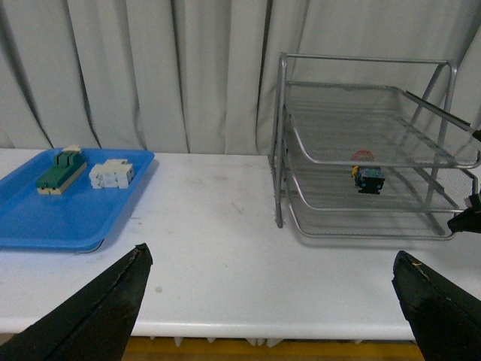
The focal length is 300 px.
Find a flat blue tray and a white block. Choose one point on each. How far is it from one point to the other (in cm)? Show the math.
Flat blue tray: pixel (68, 211), depth ≈ 53.9 cm
White block: pixel (111, 175), depth ≈ 58.4 cm
Offset in the image plane ≈ 8.9 cm
Depth offset = 58.4 - 53.9 = 4.5 cm
Distance = sqrt(offset in the image plane^2 + depth offset^2) = sqrt(8.9^2 + 4.5^2) = 10.0 cm
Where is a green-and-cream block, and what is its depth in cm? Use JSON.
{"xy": [62, 170], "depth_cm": 61.0}
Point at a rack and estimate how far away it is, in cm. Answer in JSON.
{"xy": [361, 121], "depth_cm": 68.2}
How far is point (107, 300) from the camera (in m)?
0.07
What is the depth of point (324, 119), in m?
0.68
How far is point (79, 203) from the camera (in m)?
0.56
